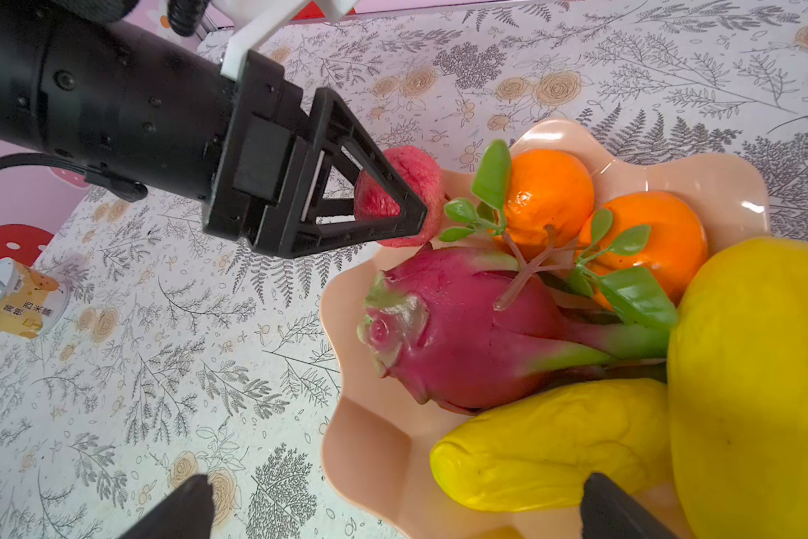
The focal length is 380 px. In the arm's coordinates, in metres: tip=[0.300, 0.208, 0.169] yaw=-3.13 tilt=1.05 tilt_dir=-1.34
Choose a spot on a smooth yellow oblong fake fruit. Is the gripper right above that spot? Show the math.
Smooth yellow oblong fake fruit: pixel (517, 461)
Spot straight below the gripper: (471, 510)
Gap right in the image ≈ 0.026 m
Gap up in the image ≈ 0.018 m
Image right, in the arm's axes = (cos(yaw), sin(yaw)) = (cos(-3.13), sin(-3.13)) = (-1.000, -0.012)
Image up, in the arm's axes = (-sin(yaw), cos(yaw)) = (0.012, -1.000)
Move = gap right × image right + gap up × image up = 0.026 × (-1.000, -0.012) + 0.018 × (0.012, -1.000) = (-0.026, -0.018) m
Target = tip + move = (0.300, 0.208) + (-0.026, -0.018) = (0.274, 0.190) m
Length of the move = √((-0.026)² + (-0.018)²) = 0.032 m
Lined up (within 0.02 m)? 0.032 ≥ 0.02, so no
